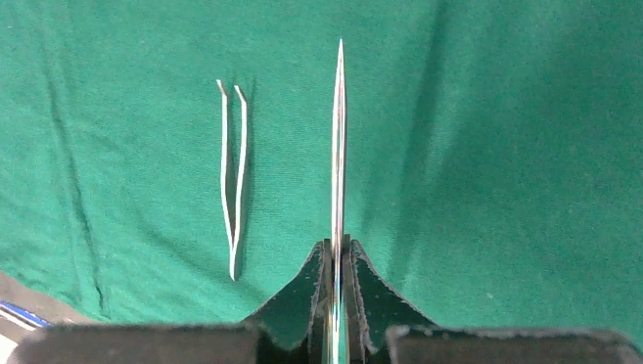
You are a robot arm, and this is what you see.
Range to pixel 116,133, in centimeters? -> 20.3 centimeters
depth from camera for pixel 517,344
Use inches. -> 1.2 inches
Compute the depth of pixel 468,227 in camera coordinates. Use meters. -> 0.146 meters
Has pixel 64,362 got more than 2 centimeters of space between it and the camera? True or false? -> true
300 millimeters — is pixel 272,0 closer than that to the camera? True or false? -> true
